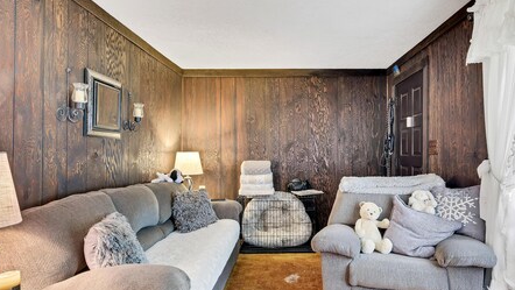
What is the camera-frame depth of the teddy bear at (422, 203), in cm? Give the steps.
Edge pixels: (408, 202), (437, 202)
True span across the view ~ 21.7 cm
Apparent span = 437 - 408 = 29 px
Focal length ~ 320 px
Depth = focal length * true span / apparent span = 320 * 21.7 / 29 = 239.4 cm
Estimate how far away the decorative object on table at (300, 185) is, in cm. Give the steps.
Edge pixels: (286, 188), (311, 184)
True span across the view ~ 34.1 cm
Apparent span = sqrt((311 - 286)**2 + (188 - 184)**2) = 25 px
Depth = focal length * true span / apparent span = 320 * 34.1 / 25 = 436.5 cm
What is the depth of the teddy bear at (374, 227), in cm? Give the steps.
Edge pixels: (365, 201), (372, 253)
True span across the view ~ 39.5 cm
Apparent span = sqrt((372 - 365)**2 + (253 - 201)**2) = 52 px
Depth = focal length * true span / apparent span = 320 * 39.5 / 52 = 243.1 cm
